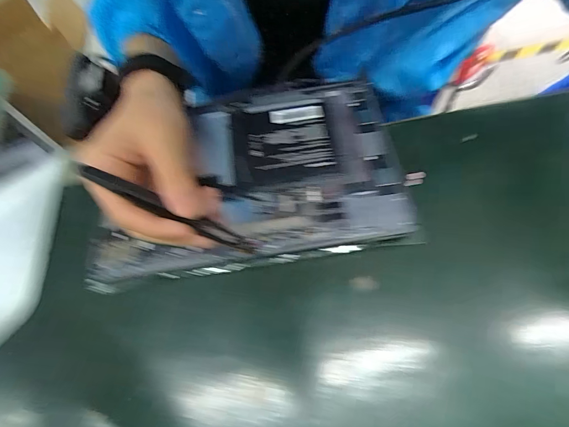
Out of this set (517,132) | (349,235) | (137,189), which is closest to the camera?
(137,189)

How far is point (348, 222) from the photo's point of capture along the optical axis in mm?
272

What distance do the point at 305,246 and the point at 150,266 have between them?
12.5 centimetres

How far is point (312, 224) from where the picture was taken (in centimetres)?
27.5

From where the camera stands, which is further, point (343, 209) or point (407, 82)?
point (407, 82)

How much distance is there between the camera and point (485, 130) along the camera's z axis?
517 millimetres

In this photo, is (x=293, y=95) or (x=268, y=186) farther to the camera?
(x=293, y=95)

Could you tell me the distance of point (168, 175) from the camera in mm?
224

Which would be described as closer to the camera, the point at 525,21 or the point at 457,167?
the point at 525,21

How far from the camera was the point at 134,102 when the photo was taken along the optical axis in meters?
0.26

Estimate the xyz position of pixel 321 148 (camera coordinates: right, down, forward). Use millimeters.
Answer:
(34, -59, 304)

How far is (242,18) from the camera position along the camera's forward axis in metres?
0.27

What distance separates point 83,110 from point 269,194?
16.5cm

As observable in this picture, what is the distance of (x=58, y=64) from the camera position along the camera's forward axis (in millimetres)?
1068

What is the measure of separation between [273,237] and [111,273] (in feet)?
0.43

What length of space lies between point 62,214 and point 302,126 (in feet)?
0.78

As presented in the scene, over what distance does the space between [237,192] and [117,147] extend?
0.10 m

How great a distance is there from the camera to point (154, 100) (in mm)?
255

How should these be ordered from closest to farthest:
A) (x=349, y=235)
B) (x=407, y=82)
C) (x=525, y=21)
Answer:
(x=349, y=235), (x=407, y=82), (x=525, y=21)

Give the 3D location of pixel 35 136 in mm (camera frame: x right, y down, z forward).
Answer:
(-611, -188, 824)

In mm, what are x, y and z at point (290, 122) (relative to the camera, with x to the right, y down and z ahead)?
(5, -88, 322)

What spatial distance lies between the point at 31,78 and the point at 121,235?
94.3cm

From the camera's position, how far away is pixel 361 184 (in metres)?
0.29
